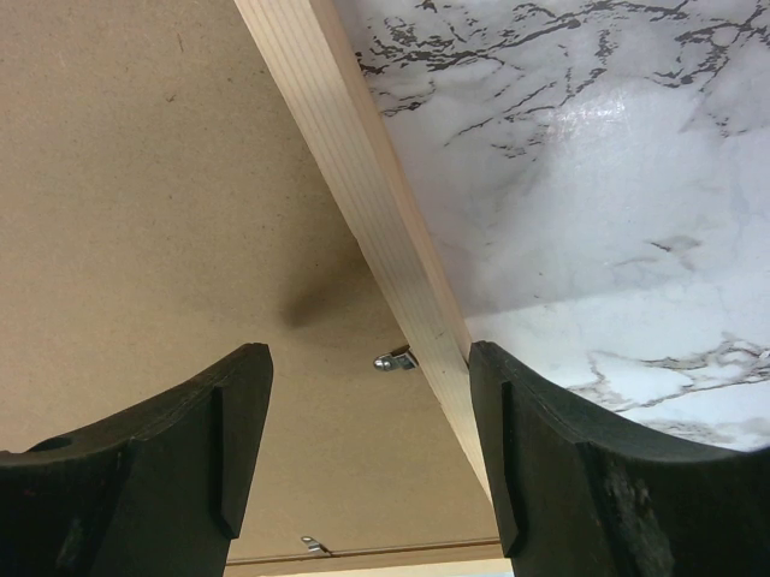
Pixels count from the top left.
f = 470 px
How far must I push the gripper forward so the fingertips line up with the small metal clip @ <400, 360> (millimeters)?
11

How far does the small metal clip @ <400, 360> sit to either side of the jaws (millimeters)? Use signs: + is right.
10

